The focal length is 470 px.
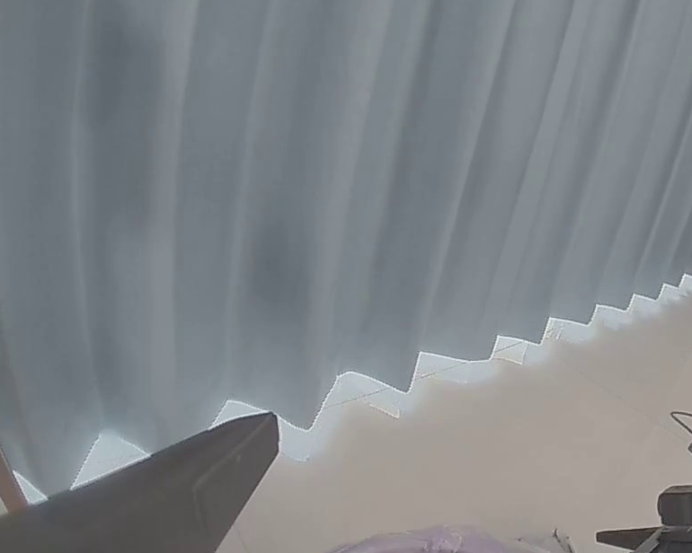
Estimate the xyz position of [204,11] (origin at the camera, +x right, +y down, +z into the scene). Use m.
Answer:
(-0.155, -0.254, 0.424)

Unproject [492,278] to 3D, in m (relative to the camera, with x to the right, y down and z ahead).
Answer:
(0.272, 0.009, 0.847)

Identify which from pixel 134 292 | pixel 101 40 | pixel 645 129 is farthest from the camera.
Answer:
pixel 645 129

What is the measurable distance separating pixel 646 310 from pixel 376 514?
109.4 centimetres

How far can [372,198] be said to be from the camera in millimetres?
692

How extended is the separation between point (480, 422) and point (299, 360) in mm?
363

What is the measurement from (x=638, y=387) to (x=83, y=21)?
3.850ft

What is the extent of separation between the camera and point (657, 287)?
127.3cm

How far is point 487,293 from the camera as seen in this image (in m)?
0.862

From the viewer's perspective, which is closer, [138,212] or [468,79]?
[138,212]

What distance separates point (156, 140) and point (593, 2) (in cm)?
71.1

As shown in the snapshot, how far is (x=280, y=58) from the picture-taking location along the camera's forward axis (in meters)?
0.520

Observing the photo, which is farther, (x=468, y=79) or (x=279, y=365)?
(x=279, y=365)

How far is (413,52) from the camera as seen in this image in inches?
23.75

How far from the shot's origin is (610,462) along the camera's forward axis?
72.9 centimetres

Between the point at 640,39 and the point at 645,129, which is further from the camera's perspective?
the point at 645,129

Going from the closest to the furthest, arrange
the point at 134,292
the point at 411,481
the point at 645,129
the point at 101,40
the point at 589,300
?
the point at 101,40
the point at 134,292
the point at 411,481
the point at 645,129
the point at 589,300

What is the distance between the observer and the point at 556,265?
0.924 metres

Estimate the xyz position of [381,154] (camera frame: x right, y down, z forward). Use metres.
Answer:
(0.048, -0.174, 0.660)

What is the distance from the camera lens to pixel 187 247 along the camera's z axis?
1.769ft

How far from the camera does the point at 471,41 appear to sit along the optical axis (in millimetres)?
576

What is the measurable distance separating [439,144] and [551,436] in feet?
1.859

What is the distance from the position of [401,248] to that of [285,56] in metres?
0.348
